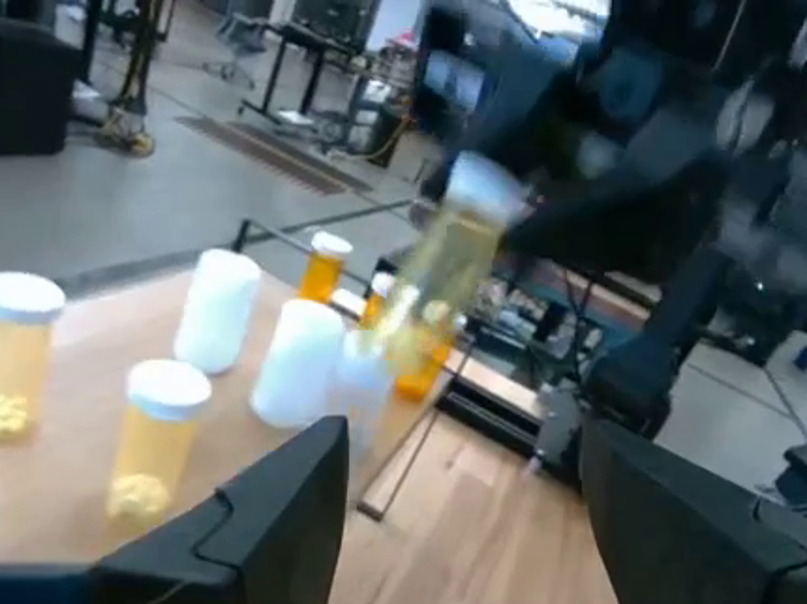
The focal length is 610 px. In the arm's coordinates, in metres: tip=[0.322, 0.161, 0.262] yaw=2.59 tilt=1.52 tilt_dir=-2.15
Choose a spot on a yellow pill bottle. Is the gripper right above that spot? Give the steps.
Yellow pill bottle: pixel (17, 299)
Going straight down, the gripper lands: below the image
Offset right in the image ≈ -0.140 m
Offset up in the image ≈ 0.112 m
Image right, in the arm's axes = (cos(yaw), sin(yaw)) = (cos(2.59), sin(2.59)) = (-0.852, 0.524)
Image up, in the arm's axes = (-sin(yaw), cos(yaw)) = (-0.524, -0.852)
Move = offset right × image right + offset up × image up = -0.140 × (-0.852, 0.524) + 0.112 × (-0.524, -0.852) = (0.061, -0.169) m
Goal = tip + move = (0.322, 0.161) + (0.061, -0.169) = (0.383, -0.008) m
Length of the move = √(0.061² + (-0.169)²) = 0.180 m
Lined up (within 0.02 m)? 0.180 ≥ 0.02, so no
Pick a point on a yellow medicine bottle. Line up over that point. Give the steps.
Yellow medicine bottle: pixel (167, 385)
Going straight down, the gripper lands: below the image
Offset right in the image ≈ -0.077 m
Offset up in the image ≈ 0.094 m
Image right, in the arm's axes = (cos(yaw), sin(yaw)) = (cos(2.59), sin(2.59)) = (-0.852, 0.524)
Image up, in the arm's axes = (-sin(yaw), cos(yaw)) = (-0.524, -0.852)
Move = offset right × image right + offset up × image up = -0.077 × (-0.852, 0.524) + 0.094 × (-0.524, -0.852) = (0.016, -0.120) m
Goal = tip + move = (0.322, 0.161) + (0.016, -0.120) = (0.338, 0.041) m
Length of the move = √(0.016² + (-0.120)²) = 0.121 m
Lined up already (within 0.02 m)? 0.121 ≥ 0.02, so no
